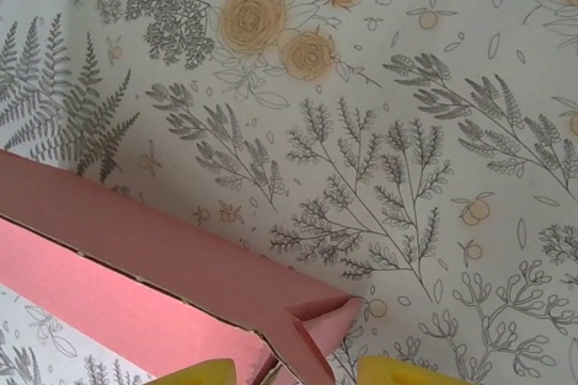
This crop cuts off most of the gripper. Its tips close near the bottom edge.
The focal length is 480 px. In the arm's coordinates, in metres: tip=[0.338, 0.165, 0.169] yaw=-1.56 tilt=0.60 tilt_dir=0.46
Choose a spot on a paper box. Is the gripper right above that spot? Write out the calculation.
Paper box: pixel (174, 297)
Where the gripper would land: (382, 295)
Error right in the picture ≈ -0.039 m
Error up in the picture ≈ 0.013 m
Picture right, in the arm's axes = (cos(yaw), sin(yaw)) = (cos(-1.56), sin(-1.56)) = (0.011, -1.000)
Picture up, in the arm's axes = (-sin(yaw), cos(yaw)) = (1.000, 0.011)
Move = error right * picture right + error up * picture up = -0.039 * (0.011, -1.000) + 0.013 * (1.000, 0.011) = (0.013, 0.039) m
New position = tip + move = (0.338, 0.165) + (0.013, 0.039) = (0.351, 0.204) m
Distance to move = sqrt(0.013^2 + 0.039^2) = 0.041 m
Lined up (within 0.02 m)? 0.041 >= 0.02, so no
